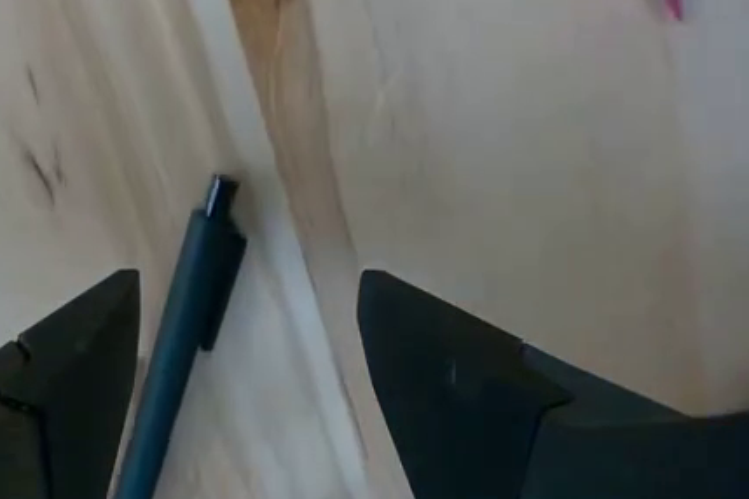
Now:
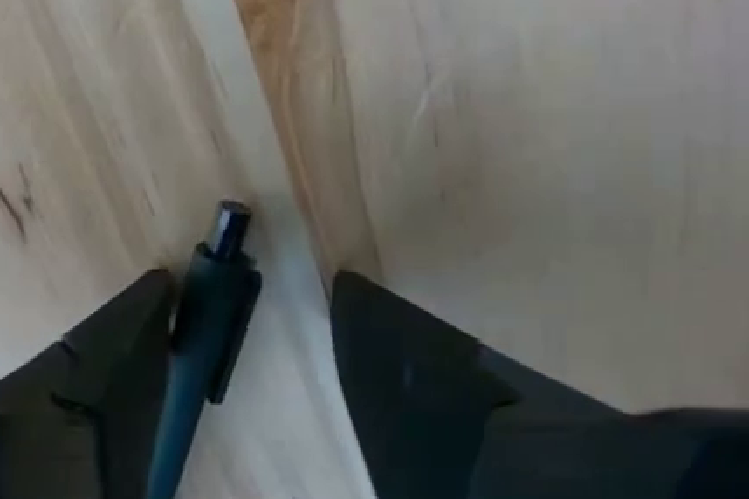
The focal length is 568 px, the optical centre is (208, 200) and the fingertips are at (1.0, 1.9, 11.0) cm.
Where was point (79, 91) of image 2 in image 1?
[106, 83]
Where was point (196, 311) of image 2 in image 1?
[190, 266]
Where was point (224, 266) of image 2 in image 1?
[215, 224]
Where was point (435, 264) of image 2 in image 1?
[393, 234]
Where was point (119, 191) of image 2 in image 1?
[134, 165]
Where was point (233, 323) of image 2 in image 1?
[221, 279]
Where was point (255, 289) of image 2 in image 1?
[241, 249]
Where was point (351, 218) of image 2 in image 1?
[325, 194]
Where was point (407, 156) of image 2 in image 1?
[369, 144]
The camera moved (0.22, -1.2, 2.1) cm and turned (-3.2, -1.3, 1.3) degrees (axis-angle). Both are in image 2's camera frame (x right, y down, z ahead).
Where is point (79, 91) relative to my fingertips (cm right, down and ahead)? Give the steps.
Match in image 1: (106, 83)
Lens distortion: small
With the camera's turn undone = (106, 83) rotated by (3.2, 1.3, -1.3) degrees = (115, 52)
Disparity in y = 52 - 91 = -39 px
Pixels from centre = 52 - 200 = -148 px
Depth = (focal length × move down - pixels from centre × move ahead) / disparity = (568 × (-1.2) - (-148) × 2.1) / (-39) = (-681.6 - (-310.8)) / (-39) = -370.8 / (-39) = 9.5 cm
Right of the camera = (x - centre x) × depth / focal length = (79 - 208) × 9.5 / 568 = -2.2 cm
Down from the camera = (y - centre y) × depth / focal length = (91 - 200) × 9.5 / 568 = -1.8 cm
Offset = (right, down, depth) - fingertips = (-2.2, -1.8, 9.5) - (1.0, 1.9, 11.0) = (-3.2, -3.7, -1.5) cm
Would the fingertips close on that exact spot? no
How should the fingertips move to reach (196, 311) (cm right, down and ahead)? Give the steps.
Match in image 1: (190, 266)
Lens distortion: small
With the camera's turn undone = (190, 266) rotated by (3.2, 1.3, -1.3) degrees = (204, 234)
Disparity in y = 234 - 311 = -77 px
Pixels from centre = 234 - 200 = 34 px
Depth = (focal length × move down - pixels from centre × move ahead) / disparity = (568 × (-1.2) - 34 × 2.1) / (-77) = (-681.6 - 71.4) / (-77) = -753 / (-77) = 9.8 cm
Right of the camera = (x - centre x) × depth / focal length = (196 - 208) × 9.8 / 568 = -0.2 cm
Down from the camera = (y - centre y) × depth / focal length = (311 - 200) × 9.8 / 568 = 1.9 cm
Offset = (right, down, depth) - fingertips = (-0.2, 1.9, 9.8) - (1.0, 1.9, 11.0) = (-1.2, 0.0, -1.2) cm
Would the fingertips close on that exact spot? yes
